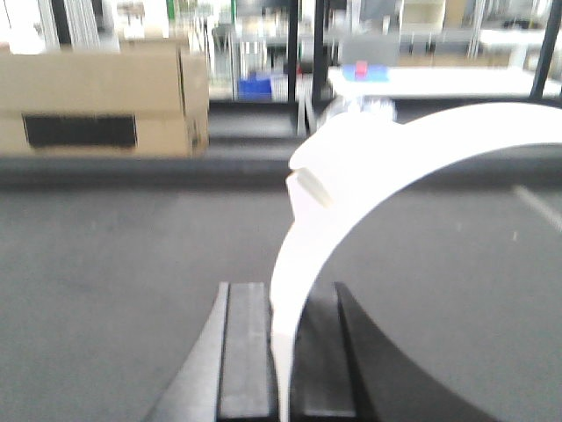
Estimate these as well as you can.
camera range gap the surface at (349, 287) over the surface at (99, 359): 11.9 cm
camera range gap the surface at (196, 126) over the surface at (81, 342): 48.0 cm
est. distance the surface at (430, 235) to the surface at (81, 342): 59.4 cm
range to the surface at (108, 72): 91.5 cm
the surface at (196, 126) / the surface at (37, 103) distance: 33.8 cm
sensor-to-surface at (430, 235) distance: 80.1 cm
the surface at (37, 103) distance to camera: 94.0 cm
